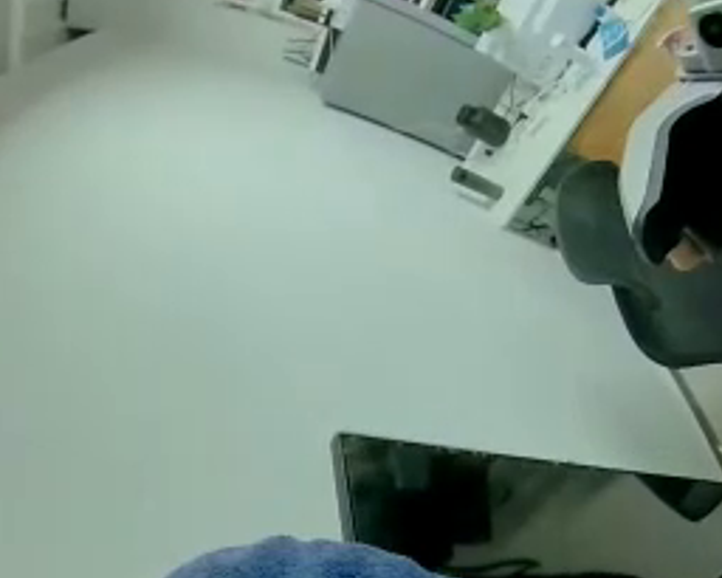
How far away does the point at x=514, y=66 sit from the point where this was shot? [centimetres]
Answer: 160.4 cm
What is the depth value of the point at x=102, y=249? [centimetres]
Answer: 78.8 cm
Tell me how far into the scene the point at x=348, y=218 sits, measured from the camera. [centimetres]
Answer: 124.8 cm
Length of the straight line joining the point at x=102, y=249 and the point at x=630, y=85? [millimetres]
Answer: 1606 mm
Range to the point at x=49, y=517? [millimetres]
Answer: 387 mm
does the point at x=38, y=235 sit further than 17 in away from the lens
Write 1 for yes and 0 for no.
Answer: 1
